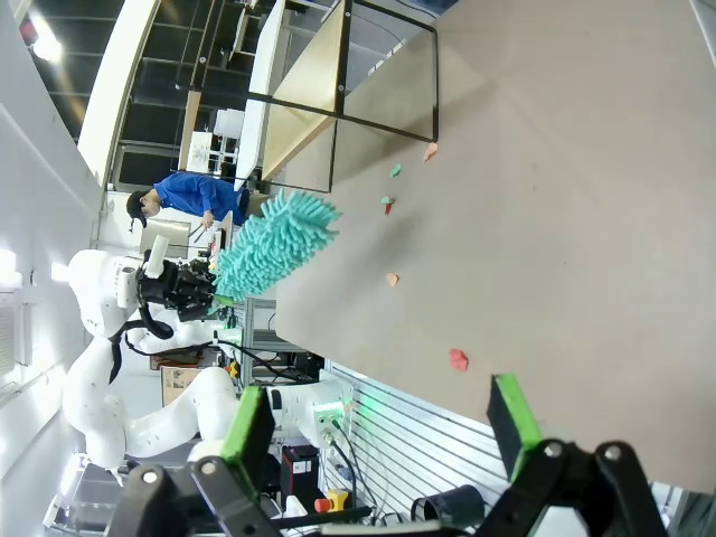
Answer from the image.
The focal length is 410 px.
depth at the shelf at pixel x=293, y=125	25.3 in
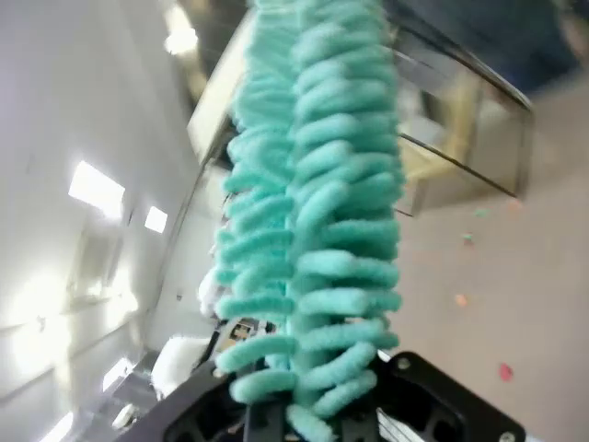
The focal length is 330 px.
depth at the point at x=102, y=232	109.6 in
